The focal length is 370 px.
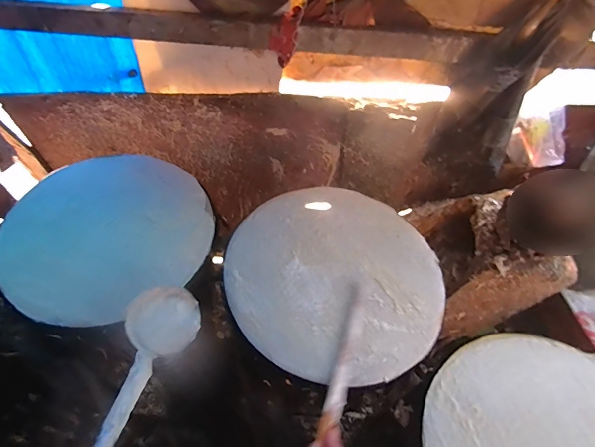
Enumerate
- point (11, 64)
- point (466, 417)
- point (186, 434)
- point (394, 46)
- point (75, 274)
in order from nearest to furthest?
point (466, 417)
point (75, 274)
point (394, 46)
point (11, 64)
point (186, 434)

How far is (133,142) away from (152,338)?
63.1 cm

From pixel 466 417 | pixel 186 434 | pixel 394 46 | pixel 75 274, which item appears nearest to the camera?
pixel 466 417

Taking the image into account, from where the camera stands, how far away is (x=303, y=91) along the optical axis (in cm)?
85.2

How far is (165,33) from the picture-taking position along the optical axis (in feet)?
2.275

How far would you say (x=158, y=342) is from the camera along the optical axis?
1.677ft

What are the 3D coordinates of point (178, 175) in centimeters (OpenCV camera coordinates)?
(-24.7, -9.8, 74.8)

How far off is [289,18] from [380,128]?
0.331 meters

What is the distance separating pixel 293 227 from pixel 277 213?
0.149 feet

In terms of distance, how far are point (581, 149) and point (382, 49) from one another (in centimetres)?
53.7

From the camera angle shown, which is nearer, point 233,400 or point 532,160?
point 532,160

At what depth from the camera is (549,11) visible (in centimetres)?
64.6

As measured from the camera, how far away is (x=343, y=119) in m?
0.890

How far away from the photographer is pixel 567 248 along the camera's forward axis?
707 millimetres

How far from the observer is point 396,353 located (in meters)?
0.585

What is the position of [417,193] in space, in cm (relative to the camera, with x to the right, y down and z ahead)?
(34.4, -8.6, 110.7)

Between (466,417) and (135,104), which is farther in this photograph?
(135,104)

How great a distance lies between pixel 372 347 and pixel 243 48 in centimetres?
60.0

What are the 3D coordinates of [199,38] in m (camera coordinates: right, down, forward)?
(-0.190, -0.354, 0.701)

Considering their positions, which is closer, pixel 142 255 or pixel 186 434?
pixel 142 255

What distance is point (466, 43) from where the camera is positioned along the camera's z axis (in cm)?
71.4

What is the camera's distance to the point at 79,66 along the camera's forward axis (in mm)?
801

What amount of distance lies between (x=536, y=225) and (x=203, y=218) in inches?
25.18
